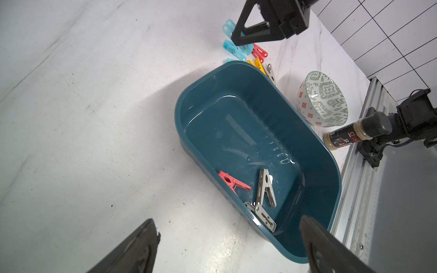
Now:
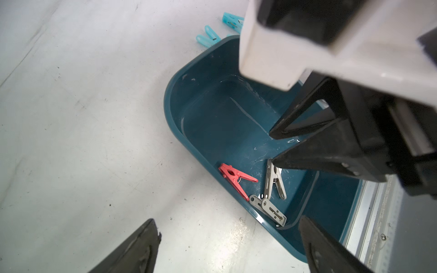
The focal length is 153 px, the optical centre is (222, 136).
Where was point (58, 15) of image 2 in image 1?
[77, 28]
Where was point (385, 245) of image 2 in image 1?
[363, 254]
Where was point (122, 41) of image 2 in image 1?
[134, 56]
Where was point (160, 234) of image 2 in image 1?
[159, 234]
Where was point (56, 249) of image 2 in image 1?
[54, 248]
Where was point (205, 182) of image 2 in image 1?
[203, 188]
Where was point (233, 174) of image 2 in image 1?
[229, 181]
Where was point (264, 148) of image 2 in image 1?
[257, 159]
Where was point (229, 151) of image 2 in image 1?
[226, 160]
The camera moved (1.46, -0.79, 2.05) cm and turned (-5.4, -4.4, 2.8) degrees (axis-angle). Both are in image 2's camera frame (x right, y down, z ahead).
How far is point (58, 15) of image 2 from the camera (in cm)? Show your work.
Same point in image 1: (77, 28)
Lens distortion: small, but non-square pixels can throw off triangulation
Estimated depth ≈ 18.9 cm
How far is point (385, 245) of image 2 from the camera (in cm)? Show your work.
Same point in image 1: (363, 254)
Lens distortion: small, but non-square pixels can throw off triangulation
Estimated depth ≈ 26.2 cm
